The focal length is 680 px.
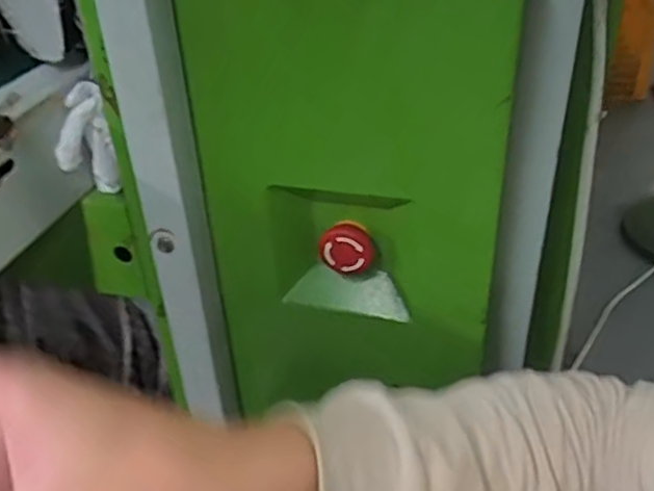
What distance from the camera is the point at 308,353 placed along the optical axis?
55.0cm

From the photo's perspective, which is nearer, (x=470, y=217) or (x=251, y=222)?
(x=251, y=222)

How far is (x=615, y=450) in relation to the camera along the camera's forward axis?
0.349 m

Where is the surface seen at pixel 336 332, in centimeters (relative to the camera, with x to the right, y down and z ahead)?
(0.7, 6.6, 51.8)

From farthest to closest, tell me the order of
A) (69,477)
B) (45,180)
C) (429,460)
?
(45,180) > (429,460) > (69,477)

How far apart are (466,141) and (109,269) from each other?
28.8 cm

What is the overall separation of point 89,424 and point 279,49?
1.054ft

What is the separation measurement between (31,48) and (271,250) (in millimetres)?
218

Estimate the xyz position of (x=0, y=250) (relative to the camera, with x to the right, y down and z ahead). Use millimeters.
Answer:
(-200, 3, 423)

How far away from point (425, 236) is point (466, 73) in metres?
0.112

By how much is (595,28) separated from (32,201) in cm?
37.9

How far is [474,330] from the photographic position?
0.480 metres

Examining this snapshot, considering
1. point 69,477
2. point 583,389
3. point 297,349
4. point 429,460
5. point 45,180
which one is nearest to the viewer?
point 69,477

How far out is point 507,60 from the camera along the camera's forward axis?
40.1 centimetres

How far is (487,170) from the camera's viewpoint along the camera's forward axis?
0.540 metres

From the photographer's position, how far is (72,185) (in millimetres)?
476

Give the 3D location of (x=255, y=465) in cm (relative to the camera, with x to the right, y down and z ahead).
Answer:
(-2.7, 8.2, 25.4)

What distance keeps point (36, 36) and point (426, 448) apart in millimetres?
376

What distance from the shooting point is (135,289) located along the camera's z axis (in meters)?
0.533

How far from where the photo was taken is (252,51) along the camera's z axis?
1.631 feet

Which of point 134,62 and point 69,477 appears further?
point 134,62

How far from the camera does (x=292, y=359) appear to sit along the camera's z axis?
1.851 ft

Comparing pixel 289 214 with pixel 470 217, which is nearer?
pixel 289 214
